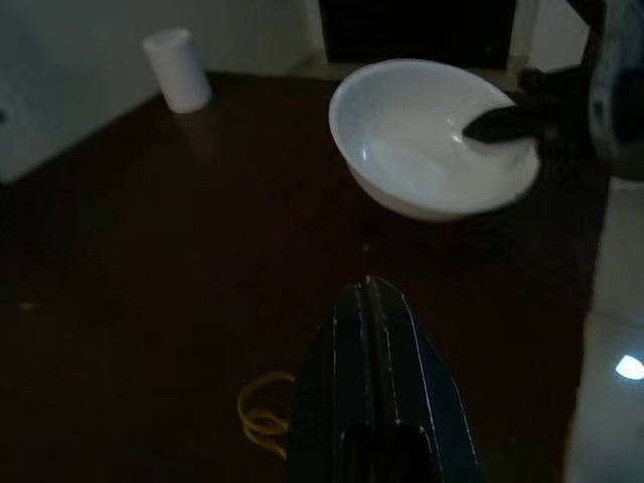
[request] The point at x=237, y=461 further away than the point at x=355, y=328? Write 1 for yes and 0 for no.
[reply] 1
[request] Checking: how far is the point at x=322, y=219 from my camera right now? No need to be exact. Answer in a sentence.
[reply] The picture puts the point at x=322, y=219 at a depth of 38 centimeters.
[request] What's the camera's distance to the point at x=576, y=160? No need to be exact. Answer in a sentence.
[reply] The z-distance from the camera to the point at x=576, y=160 is 29 centimeters.
[request] Say how far the point at x=237, y=461 is from the point at x=343, y=340. No need to be exact. Answer in a sentence.
[reply] The 3D distance between the point at x=237, y=461 and the point at x=343, y=340 comes to 20 centimeters.
[request] Nearer to camera: the point at x=343, y=340, or the point at x=495, y=245? Answer in a sentence.
[reply] In the comparison between the point at x=343, y=340 and the point at x=495, y=245, the closer to the camera is the point at x=343, y=340.
[request] Find the depth of the point at x=248, y=431. No need to be exact. Answer in a sentence.
[reply] Along the camera's viewing axis, the point at x=248, y=431 is 25 centimeters out.
[request] what is distance between the point at x=355, y=328 and the point at x=322, y=219
No need to be exact. Answer in a sentence.
[reply] The actual distance between the point at x=355, y=328 and the point at x=322, y=219 is close to 30 centimeters.
[request] Next, the distance between the point at x=495, y=245 and the point at x=248, y=431. No need to be exact. Answer in a sentence.
[reply] As the crow flies, the point at x=495, y=245 to the point at x=248, y=431 is 23 centimeters.
